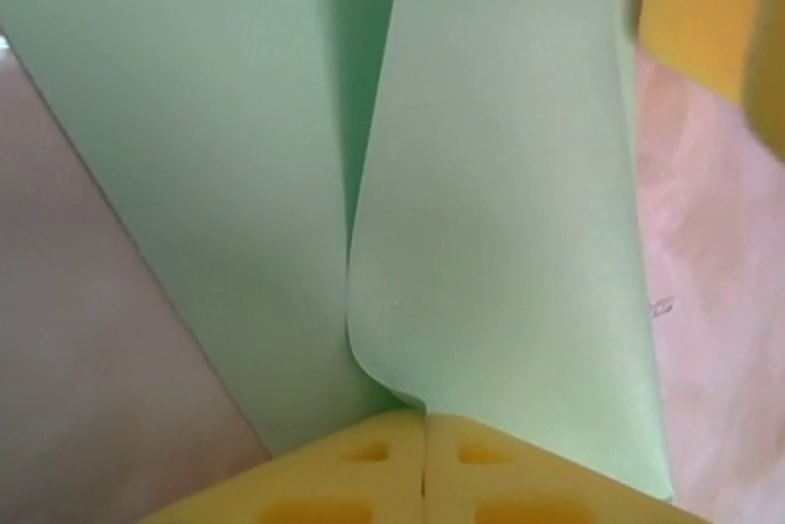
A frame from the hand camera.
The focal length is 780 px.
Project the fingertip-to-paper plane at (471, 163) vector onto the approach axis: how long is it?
0.4 in
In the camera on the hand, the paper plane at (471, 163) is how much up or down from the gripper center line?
1.3 in up
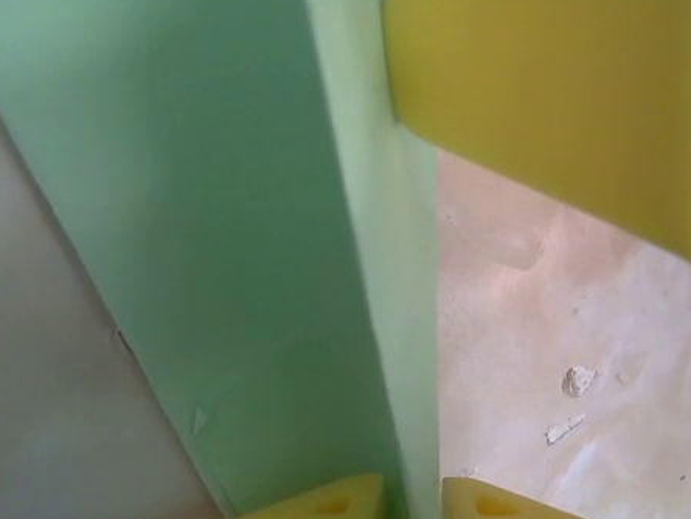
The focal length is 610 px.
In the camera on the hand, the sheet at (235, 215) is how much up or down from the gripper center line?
1.8 in up
